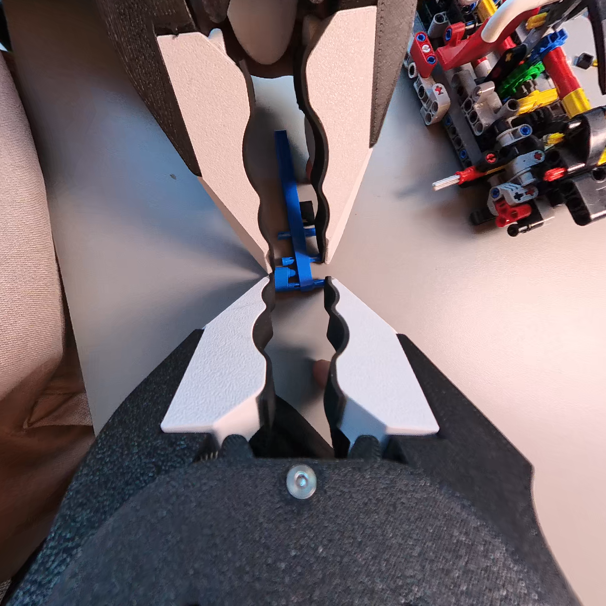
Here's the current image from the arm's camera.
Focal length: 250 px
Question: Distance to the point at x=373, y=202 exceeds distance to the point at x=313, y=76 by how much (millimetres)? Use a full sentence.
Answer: The point at x=373, y=202 is more remote from the camera than the point at x=313, y=76 by 74 mm.

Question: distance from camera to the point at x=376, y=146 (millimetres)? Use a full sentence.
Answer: Judging by eye, the point at x=376, y=146 is 167 mm from the camera.

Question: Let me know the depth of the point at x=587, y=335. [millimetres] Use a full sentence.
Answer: The point at x=587, y=335 lies at roughly 155 mm from the camera.

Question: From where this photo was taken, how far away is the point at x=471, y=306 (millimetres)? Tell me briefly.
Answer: The point at x=471, y=306 sits 156 mm from the camera.

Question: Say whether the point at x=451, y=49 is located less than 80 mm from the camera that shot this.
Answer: No

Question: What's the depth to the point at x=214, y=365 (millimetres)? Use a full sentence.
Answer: Judging by eye, the point at x=214, y=365 is 79 mm from the camera.

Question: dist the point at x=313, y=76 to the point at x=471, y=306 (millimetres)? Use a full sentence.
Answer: The point at x=313, y=76 and the point at x=471, y=306 are 145 mm apart.

